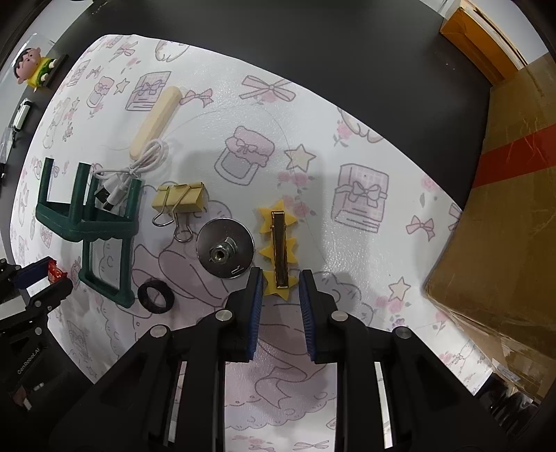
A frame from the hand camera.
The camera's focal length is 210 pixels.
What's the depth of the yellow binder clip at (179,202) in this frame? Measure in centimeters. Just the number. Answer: 11.9
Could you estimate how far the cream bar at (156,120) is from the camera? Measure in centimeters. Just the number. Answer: 12.7
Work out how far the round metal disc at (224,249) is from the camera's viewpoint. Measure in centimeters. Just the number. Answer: 12.3
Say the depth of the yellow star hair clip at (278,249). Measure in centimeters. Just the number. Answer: 12.3
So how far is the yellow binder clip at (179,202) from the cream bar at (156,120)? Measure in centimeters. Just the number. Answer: 7.0
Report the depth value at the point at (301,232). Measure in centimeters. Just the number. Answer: 13.0
